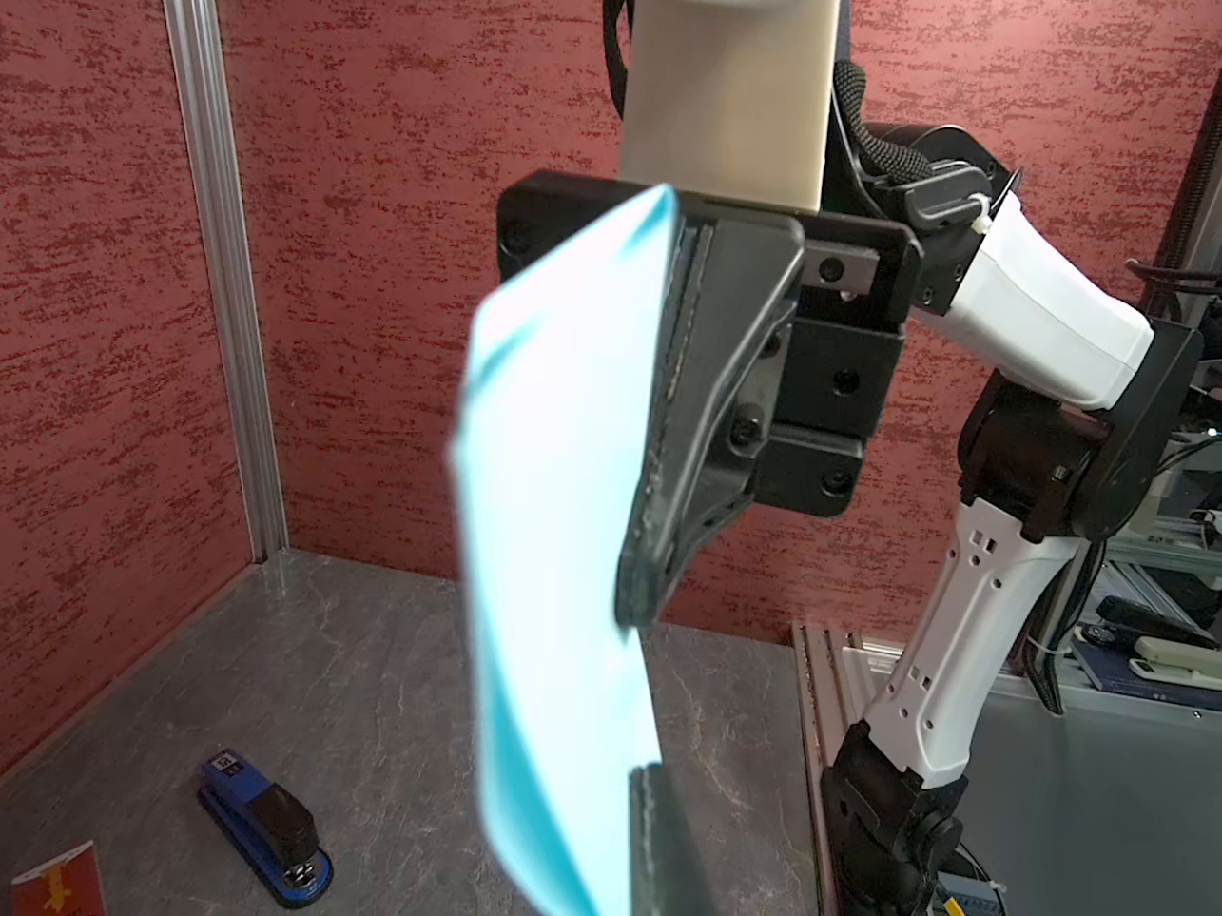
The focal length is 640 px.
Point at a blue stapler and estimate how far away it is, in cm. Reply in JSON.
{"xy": [264, 822], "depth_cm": 50.0}
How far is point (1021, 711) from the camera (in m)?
0.747
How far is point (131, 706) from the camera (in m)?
0.644
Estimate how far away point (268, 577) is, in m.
0.840
